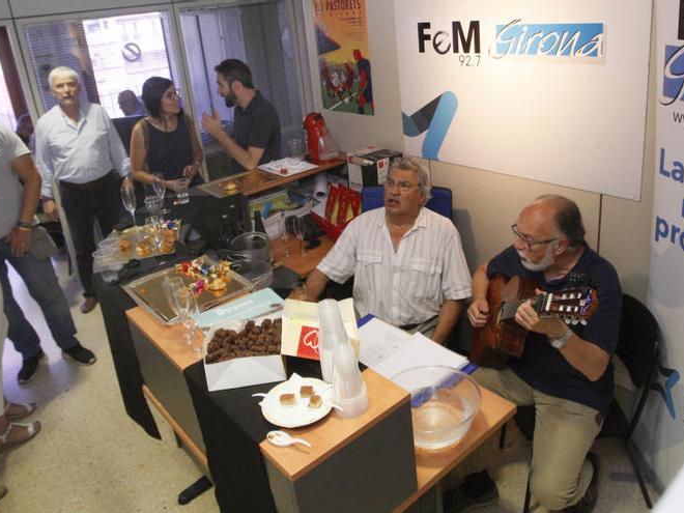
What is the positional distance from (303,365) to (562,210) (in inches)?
47.6

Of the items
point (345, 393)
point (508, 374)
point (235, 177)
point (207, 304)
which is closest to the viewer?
point (345, 393)

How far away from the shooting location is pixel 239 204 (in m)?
3.39

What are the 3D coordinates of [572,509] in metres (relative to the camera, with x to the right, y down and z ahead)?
(0.94, 1.03, 2.39)

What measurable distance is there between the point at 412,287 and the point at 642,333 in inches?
39.8

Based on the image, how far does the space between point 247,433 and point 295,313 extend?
408 mm

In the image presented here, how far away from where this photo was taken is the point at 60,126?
13.2 feet

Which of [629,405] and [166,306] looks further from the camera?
[629,405]

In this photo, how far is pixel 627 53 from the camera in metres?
2.33

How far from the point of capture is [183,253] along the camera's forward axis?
275cm

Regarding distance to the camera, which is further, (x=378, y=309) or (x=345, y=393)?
(x=378, y=309)

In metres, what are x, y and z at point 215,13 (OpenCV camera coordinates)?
(-1.01, -1.93, 4.86)

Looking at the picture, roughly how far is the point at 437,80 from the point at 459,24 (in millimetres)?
352

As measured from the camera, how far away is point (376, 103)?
3882mm

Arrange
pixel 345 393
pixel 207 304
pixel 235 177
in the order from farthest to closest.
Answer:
pixel 235 177
pixel 207 304
pixel 345 393

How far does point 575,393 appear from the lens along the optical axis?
2.34 meters

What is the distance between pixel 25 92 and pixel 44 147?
1.81ft

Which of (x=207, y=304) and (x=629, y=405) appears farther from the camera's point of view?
(x=629, y=405)

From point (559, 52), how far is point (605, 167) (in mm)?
554

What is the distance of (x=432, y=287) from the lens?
284 cm

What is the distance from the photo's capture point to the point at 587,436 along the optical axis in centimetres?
227

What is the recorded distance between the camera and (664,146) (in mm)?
2116

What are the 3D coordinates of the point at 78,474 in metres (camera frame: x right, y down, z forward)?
(-1.29, 1.07, 3.03)
